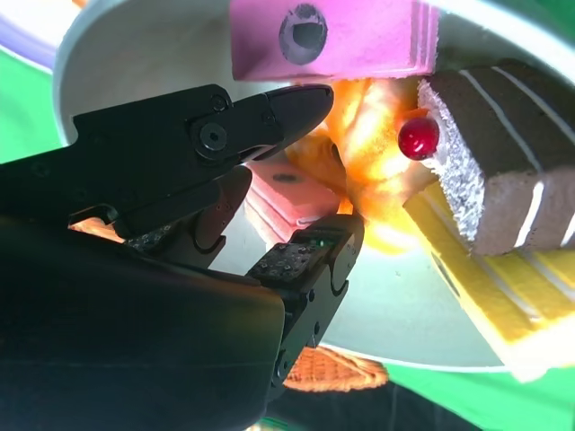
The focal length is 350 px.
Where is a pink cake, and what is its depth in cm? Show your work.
Pixel: (284, 39)
Edge pixels: (232, 40), (437, 40)
Apparent span = 437 − 232 = 205 px
Physical span ≈ 6.6 cm
Depth = focal length × physical span ÷ apparent span = 350 × 6.6 ÷ 205 = 11.3 cm
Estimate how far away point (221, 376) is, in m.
0.064
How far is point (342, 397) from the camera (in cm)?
79.8
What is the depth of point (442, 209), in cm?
12.8
